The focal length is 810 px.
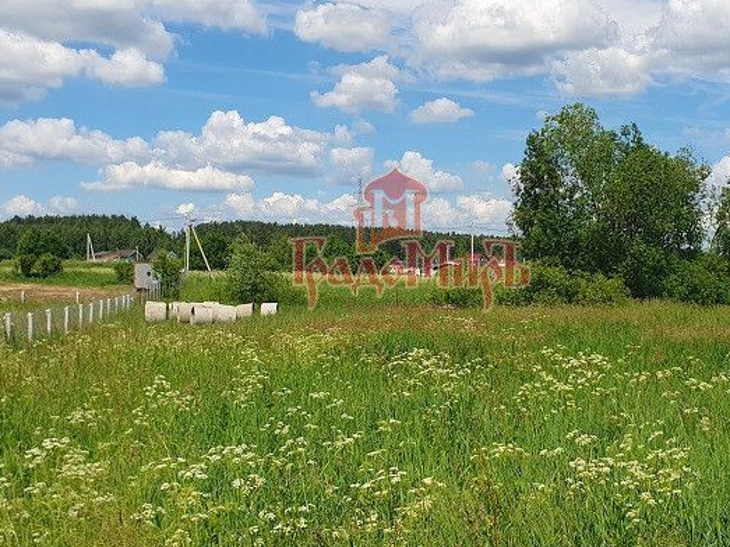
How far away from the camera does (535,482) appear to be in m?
6.12

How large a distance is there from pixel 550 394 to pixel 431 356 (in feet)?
10.2

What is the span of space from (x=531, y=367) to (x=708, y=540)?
7190 mm

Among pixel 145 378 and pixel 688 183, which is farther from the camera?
pixel 688 183

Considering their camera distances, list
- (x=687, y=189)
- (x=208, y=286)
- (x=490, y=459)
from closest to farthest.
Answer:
(x=490, y=459) → (x=687, y=189) → (x=208, y=286)

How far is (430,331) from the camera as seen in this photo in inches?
690

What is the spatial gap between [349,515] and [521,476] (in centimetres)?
152

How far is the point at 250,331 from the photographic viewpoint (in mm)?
20309

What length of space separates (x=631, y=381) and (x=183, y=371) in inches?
265

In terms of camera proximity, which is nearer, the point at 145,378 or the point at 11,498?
the point at 11,498

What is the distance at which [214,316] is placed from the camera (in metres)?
29.4

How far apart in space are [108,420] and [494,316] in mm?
13751

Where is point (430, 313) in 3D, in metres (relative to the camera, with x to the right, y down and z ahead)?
(1.95, 1.17, 23.76)

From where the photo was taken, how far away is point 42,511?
619cm

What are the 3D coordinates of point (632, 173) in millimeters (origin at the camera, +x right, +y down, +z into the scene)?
(14246, -5294, 41704)

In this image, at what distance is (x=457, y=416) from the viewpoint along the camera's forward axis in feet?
29.6

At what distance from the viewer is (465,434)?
8122 millimetres

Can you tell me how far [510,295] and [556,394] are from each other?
31.0m

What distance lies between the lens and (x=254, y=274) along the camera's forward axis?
4240 cm

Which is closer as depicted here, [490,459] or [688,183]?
[490,459]

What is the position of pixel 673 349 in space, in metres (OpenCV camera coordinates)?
(5.68, 1.41, 14.50)

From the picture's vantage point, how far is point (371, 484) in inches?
257

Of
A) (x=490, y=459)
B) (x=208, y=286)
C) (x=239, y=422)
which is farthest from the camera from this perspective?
(x=208, y=286)
